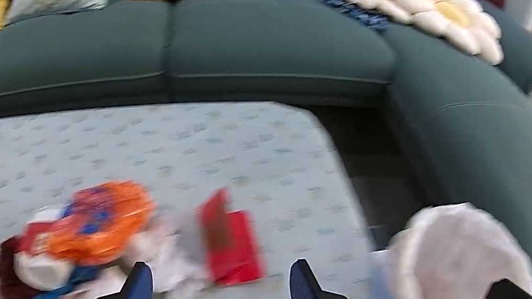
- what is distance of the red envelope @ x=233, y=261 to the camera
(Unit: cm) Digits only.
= 28.8
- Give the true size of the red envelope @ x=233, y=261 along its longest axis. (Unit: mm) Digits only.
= 97
